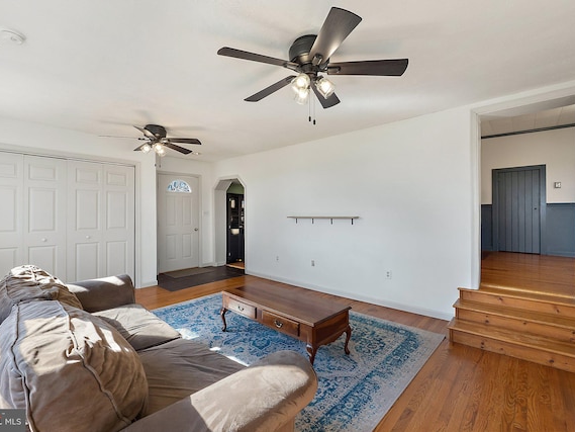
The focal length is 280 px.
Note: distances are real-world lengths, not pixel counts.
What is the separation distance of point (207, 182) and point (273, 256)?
269 cm

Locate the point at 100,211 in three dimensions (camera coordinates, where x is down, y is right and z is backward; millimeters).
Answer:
(-65, -3133, -4533)

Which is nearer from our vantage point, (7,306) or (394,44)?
(7,306)

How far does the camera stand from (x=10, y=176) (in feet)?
12.2

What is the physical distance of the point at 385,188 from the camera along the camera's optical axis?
4.08 metres

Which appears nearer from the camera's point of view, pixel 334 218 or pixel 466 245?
pixel 466 245

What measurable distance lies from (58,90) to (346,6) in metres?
3.00

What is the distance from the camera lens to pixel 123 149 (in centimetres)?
472

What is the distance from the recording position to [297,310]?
2598mm

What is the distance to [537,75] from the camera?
271 centimetres

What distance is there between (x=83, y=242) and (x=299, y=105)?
3.98 m

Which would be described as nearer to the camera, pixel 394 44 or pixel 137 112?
pixel 394 44

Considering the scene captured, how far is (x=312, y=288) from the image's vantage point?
195 inches

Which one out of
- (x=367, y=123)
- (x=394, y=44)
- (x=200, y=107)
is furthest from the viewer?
(x=367, y=123)

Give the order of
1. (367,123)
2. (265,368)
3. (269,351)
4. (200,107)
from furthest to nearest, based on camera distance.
(367,123) → (200,107) → (269,351) → (265,368)

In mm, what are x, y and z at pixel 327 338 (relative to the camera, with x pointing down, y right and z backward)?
(1077, 351, -2450)

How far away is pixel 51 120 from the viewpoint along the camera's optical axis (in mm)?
3788

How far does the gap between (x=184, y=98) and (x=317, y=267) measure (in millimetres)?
3333

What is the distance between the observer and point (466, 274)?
11.2 feet

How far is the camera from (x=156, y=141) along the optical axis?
13.2 ft

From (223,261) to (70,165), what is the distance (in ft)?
13.0

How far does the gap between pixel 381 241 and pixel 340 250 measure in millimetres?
723

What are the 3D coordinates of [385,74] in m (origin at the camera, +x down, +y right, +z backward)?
(-0.99, 0.69, -1.97)
